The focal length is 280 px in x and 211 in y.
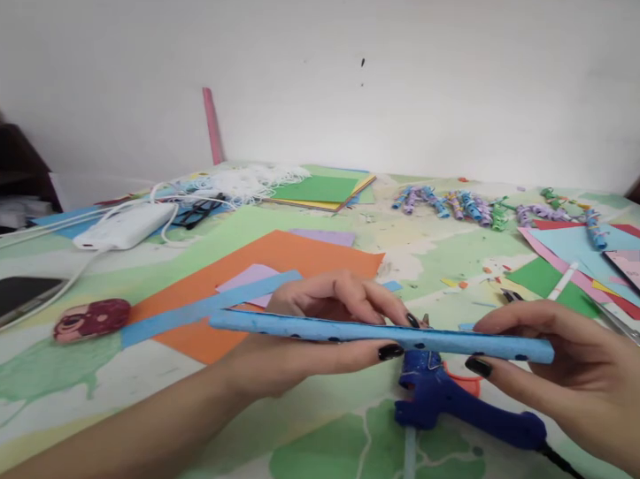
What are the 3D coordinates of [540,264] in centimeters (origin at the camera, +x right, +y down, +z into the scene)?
(34.4, 5.4, 37.6)

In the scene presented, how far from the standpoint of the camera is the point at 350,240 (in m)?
0.465

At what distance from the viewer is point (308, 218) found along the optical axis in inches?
21.67

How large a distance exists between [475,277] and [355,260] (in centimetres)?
17.7

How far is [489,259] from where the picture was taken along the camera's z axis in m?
0.395

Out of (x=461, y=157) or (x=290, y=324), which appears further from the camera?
(x=461, y=157)

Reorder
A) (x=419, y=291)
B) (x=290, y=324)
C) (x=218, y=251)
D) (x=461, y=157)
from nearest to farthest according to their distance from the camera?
(x=290, y=324), (x=419, y=291), (x=218, y=251), (x=461, y=157)

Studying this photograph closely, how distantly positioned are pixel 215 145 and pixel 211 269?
0.691 meters

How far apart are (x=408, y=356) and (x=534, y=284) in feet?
0.793

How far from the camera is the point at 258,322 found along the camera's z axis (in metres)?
0.163

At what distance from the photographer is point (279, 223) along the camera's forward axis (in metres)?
0.533

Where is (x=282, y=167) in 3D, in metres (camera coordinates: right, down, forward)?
(-0.091, -0.247, 0.735)

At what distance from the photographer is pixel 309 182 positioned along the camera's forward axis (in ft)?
2.340

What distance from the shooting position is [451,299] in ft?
1.080

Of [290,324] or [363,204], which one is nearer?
[290,324]

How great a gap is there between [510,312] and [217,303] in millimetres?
311

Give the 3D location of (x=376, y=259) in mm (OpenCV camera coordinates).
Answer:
(87, 40, 412)

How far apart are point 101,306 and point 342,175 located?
60.7 centimetres

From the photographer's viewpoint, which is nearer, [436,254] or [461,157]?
[436,254]

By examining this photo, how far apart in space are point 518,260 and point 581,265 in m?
0.096

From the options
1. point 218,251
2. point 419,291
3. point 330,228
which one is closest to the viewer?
point 419,291

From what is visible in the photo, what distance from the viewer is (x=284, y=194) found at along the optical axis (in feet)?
2.131

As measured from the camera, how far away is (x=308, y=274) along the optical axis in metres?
0.398
